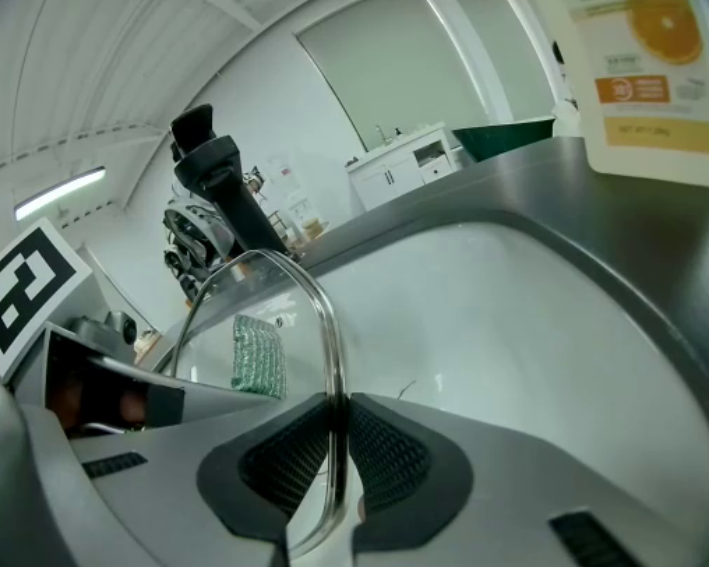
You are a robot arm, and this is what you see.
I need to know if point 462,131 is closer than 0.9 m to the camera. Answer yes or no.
No

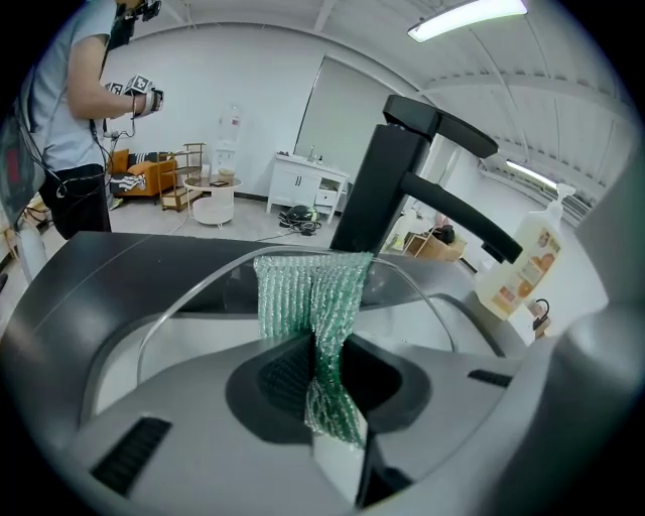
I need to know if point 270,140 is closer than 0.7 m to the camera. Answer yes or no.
No

